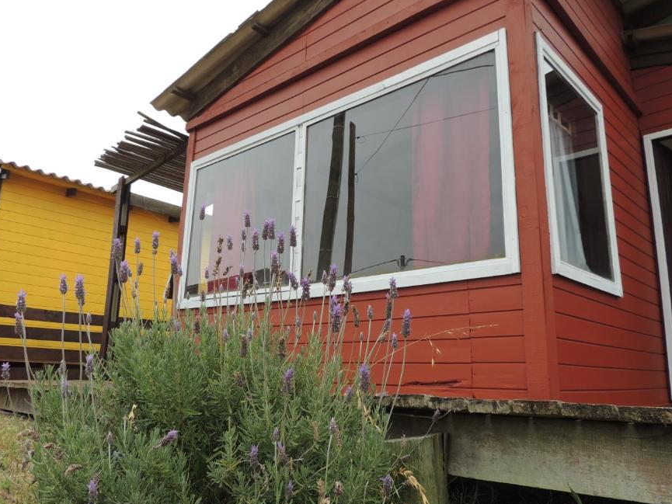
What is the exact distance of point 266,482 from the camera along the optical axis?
1.71 m

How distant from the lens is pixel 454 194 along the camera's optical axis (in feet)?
12.0

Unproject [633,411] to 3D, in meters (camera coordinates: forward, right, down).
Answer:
(2.20, 1.23, 0.66)

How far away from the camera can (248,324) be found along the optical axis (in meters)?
2.57

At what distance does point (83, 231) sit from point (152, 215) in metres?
1.48

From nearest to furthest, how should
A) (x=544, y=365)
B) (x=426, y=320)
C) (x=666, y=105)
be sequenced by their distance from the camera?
(x=544, y=365) → (x=426, y=320) → (x=666, y=105)

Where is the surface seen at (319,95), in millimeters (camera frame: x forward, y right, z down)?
(4841, -145, -1415)

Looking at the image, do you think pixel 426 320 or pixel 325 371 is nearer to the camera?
pixel 325 371

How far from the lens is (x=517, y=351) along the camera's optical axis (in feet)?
9.90

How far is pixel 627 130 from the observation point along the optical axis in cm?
501

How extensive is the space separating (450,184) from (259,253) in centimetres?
207

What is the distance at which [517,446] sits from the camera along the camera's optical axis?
2.62 metres

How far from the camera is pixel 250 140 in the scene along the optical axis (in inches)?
217

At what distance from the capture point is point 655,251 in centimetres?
515

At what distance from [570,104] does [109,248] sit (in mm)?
10243

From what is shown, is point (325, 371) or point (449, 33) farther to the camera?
point (449, 33)

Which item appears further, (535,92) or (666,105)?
(666,105)

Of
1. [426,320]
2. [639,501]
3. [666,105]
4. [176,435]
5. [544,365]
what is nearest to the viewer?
[176,435]

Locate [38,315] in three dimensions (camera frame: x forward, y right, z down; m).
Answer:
(8.93, -4.85, 1.04)

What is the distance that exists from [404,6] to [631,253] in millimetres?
2850

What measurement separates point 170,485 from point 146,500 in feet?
0.49

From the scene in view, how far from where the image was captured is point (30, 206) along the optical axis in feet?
36.4

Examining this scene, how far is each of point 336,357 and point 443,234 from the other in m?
1.61
